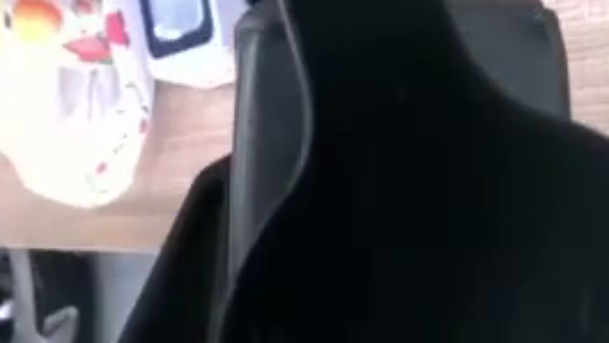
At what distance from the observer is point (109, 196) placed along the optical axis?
2.125ft

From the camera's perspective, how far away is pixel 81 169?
64.1 cm

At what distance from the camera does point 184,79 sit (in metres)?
0.551

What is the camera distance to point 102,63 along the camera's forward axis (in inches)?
26.32

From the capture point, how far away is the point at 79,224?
77.2 cm

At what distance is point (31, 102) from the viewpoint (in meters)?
0.669

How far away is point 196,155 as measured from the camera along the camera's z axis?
611mm
